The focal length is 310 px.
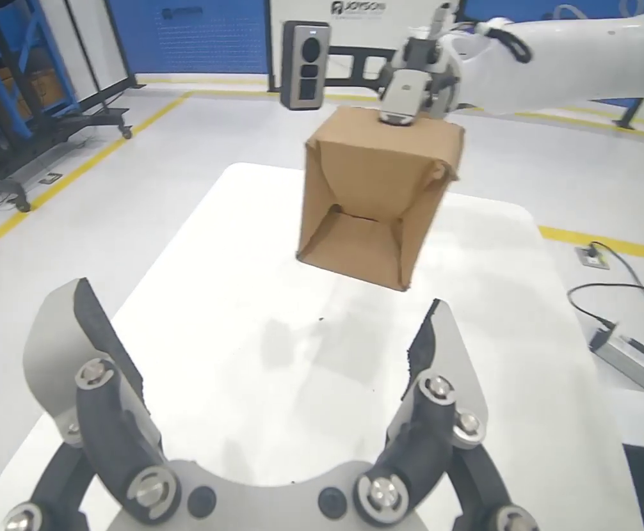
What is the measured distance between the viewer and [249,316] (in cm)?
38.1

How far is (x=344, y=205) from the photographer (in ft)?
0.656

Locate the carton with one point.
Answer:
[376, 194]

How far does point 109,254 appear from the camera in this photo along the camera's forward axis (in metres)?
1.254

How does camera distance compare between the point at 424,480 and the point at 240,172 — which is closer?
the point at 424,480

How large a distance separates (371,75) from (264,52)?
9.421 feet

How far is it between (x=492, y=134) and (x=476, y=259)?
2250 millimetres

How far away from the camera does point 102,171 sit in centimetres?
176.8

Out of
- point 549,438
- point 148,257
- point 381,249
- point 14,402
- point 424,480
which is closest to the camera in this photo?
point 424,480

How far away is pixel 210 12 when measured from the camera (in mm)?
2456

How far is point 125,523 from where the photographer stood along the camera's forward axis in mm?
45

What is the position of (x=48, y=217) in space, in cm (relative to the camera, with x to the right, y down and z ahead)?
(-145.1, -26.9, 141.6)

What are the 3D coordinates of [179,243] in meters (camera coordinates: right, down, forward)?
(-0.225, -0.037, 0.463)

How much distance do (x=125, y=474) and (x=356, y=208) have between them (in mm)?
178

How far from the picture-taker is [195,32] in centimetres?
257.5

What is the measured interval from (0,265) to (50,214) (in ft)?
1.300

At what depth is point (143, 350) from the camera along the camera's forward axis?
327 millimetres

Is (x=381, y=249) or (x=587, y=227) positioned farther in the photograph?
(x=587, y=227)
